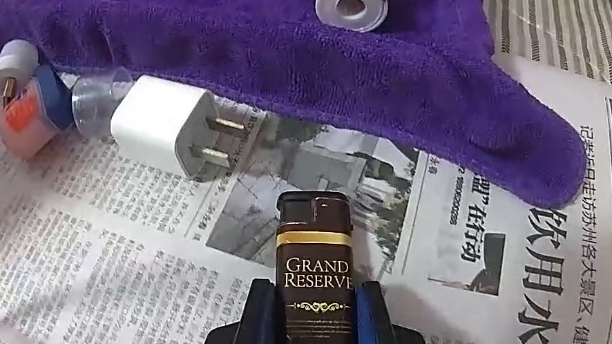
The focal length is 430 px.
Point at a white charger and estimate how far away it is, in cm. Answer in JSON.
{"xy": [167, 125], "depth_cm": 13.2}
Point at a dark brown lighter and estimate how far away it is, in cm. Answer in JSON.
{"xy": [316, 337], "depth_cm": 11.2}
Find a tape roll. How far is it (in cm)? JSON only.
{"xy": [351, 1], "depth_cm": 16.7}
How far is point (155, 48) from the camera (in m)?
0.15
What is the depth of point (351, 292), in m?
0.12
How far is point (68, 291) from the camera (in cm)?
12.6
